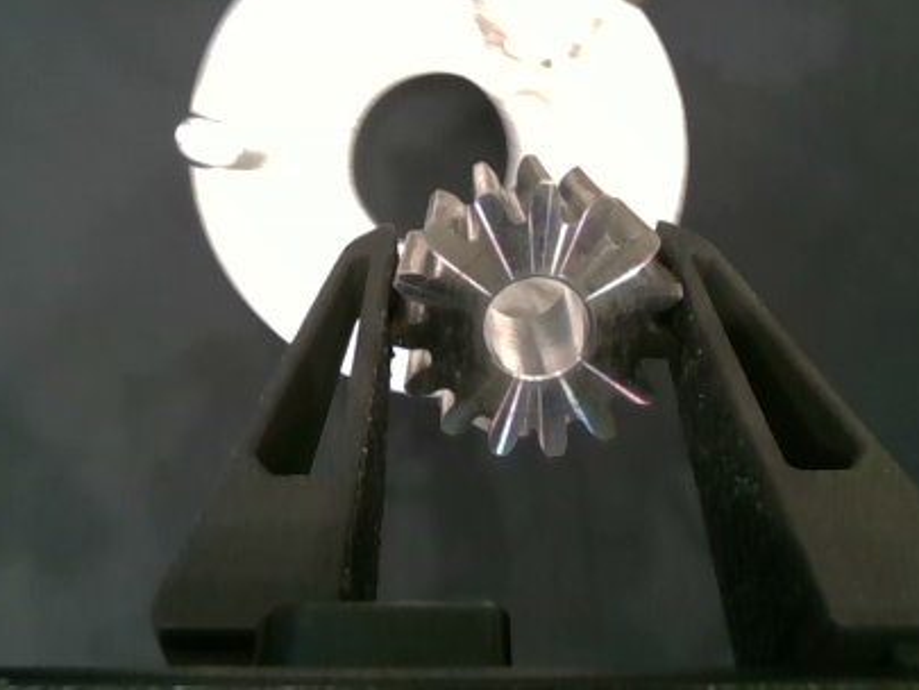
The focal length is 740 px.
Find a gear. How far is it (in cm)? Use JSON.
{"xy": [532, 280], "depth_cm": 10.5}
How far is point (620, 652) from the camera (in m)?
0.24
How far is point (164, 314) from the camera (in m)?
0.23
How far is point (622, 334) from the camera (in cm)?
10.6
